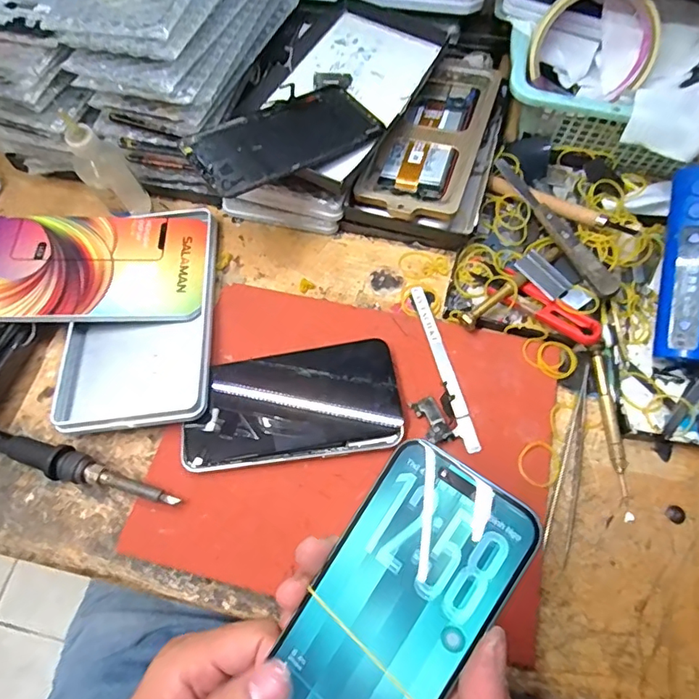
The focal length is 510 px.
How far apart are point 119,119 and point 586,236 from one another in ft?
1.160

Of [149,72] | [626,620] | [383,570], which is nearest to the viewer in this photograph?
[383,570]

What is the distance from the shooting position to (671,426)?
33.7 centimetres

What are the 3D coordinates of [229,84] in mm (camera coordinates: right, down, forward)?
(-89, -196, 381)

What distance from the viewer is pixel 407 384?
1.180 feet

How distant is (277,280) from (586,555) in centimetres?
28.6

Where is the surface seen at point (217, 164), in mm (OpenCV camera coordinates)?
(-89, -125, 346)

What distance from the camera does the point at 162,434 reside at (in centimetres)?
35.2

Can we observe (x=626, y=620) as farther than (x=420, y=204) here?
No

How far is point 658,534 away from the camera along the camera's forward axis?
0.318m

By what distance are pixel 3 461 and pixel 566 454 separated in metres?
0.377

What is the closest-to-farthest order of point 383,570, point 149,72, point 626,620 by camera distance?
point 383,570 → point 626,620 → point 149,72

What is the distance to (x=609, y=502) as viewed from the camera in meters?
0.327

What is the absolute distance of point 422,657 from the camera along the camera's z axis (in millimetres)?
212

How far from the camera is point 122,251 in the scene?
1.295 ft

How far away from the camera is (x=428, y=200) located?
14.94 inches

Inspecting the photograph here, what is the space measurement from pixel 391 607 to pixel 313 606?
36 mm

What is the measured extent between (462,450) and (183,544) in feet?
0.614

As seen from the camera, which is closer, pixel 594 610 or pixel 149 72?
pixel 594 610

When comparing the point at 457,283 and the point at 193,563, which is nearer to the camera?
the point at 193,563

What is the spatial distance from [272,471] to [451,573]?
0.495ft

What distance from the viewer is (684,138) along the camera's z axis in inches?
14.21

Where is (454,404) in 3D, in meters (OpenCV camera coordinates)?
(0.071, 0.037, 0.350)
